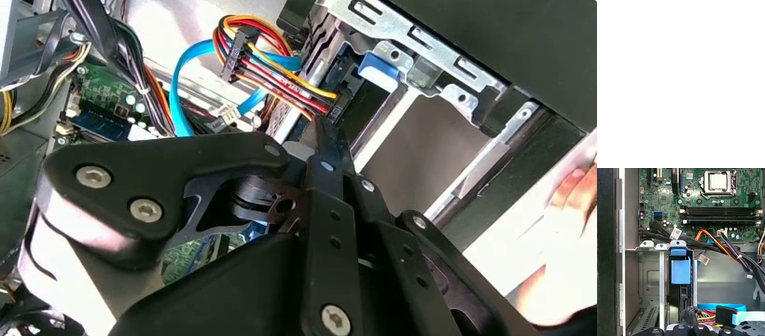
The front-to-back separation from the surface at <728, 313> back to the surface at <597, 211> is 2cm.
Of the surface at <713, 222> and the disk at <681, 272>, the lower depth value goes to the disk at <681, 272>.
Of the surface at <628, 229> and the surface at <755, 236>, the more remote from the camera is the surface at <755, 236>.
The Euclidean distance from the surface at <628, 229> to the disk at <681, 272> measures 12cm.
The segment joining the surface at <755, 236> and the surface at <637, 189> has a length of 26cm.
